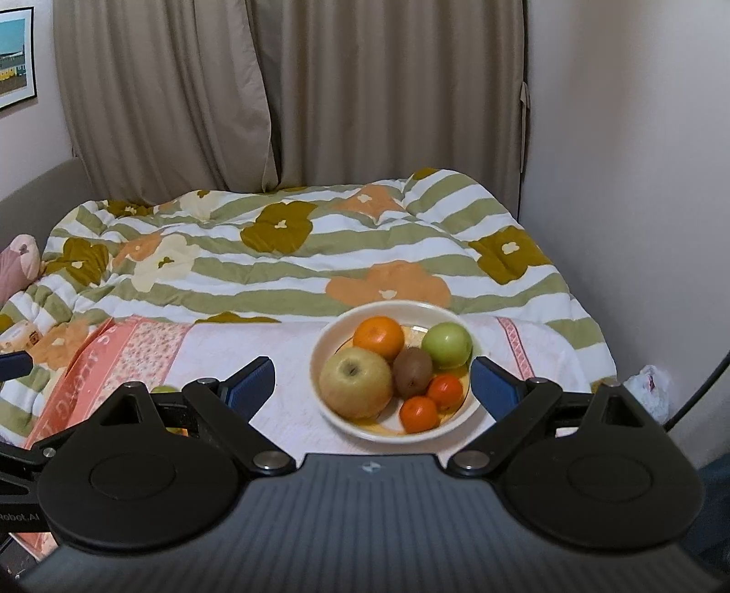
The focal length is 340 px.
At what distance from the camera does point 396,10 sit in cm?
96.7

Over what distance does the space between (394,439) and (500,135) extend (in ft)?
4.378

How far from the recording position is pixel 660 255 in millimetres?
587

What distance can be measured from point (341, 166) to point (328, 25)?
59.6 centimetres

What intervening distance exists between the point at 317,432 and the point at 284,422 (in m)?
0.039

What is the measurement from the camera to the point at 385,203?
116.8 centimetres

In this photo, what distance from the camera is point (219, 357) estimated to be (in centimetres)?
40.8

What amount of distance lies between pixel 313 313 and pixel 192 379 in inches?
14.85

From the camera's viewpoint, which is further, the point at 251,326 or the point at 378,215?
the point at 378,215

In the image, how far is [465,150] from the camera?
4.363 feet

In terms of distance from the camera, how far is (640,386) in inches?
23.04

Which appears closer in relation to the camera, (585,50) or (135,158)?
(585,50)

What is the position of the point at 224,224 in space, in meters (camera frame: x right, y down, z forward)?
(-0.514, -0.209, 1.114)

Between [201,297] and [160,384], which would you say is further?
[201,297]

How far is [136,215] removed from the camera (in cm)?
127.3

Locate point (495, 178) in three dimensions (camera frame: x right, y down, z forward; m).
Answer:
(0.547, -0.460, 1.373)

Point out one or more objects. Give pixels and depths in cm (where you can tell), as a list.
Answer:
- pink printed towel (91,374): 36.6 cm
- cream bowl (320,361)
- kiwi (413,371): 31.6 cm
- yellow apple (356,382): 30.3 cm
- white bag (650,392): 56.1 cm
- green apple (447,345): 34.9 cm

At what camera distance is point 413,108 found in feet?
3.986
